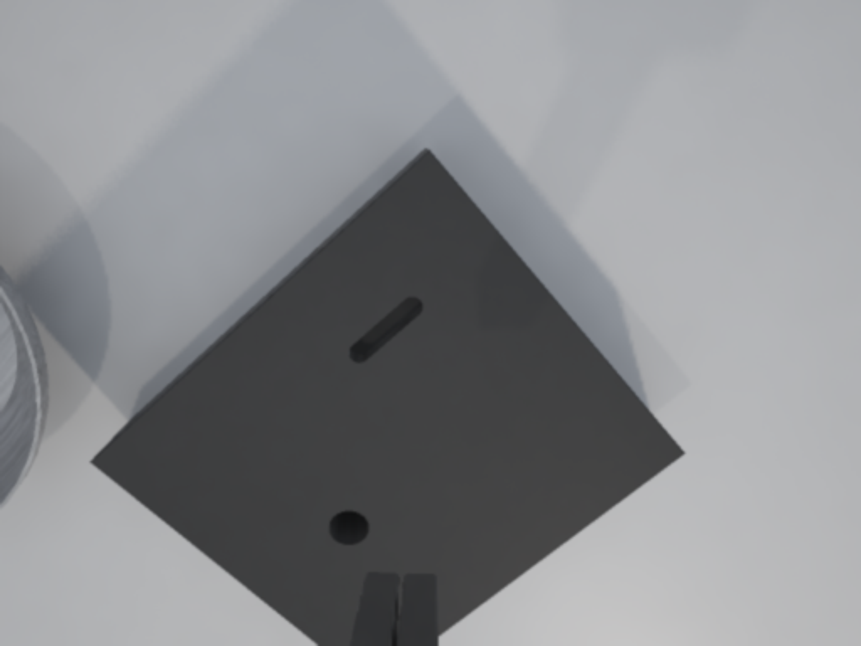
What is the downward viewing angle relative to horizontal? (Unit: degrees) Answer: 73°.
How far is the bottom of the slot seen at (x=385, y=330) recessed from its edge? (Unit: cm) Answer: 0.7cm.
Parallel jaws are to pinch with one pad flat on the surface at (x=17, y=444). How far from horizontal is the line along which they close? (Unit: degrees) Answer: 44°.
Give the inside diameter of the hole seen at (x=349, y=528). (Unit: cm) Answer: 1.2cm.
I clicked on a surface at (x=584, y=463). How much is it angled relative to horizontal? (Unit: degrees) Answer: 0°.
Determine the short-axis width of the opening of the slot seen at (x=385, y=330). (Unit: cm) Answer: 0.6cm.
